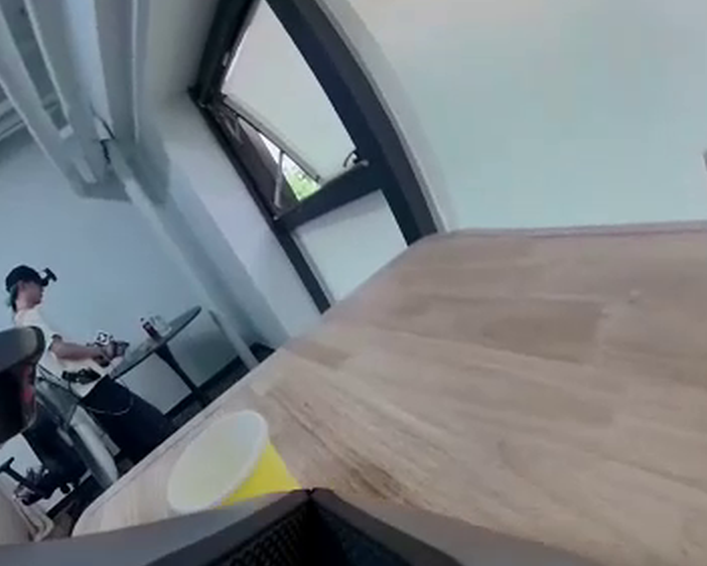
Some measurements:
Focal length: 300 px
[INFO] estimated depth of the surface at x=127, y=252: 2.05 metres
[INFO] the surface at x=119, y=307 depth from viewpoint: 1.99 metres
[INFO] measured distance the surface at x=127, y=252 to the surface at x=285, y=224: 1.44 metres
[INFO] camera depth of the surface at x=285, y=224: 1.64 metres
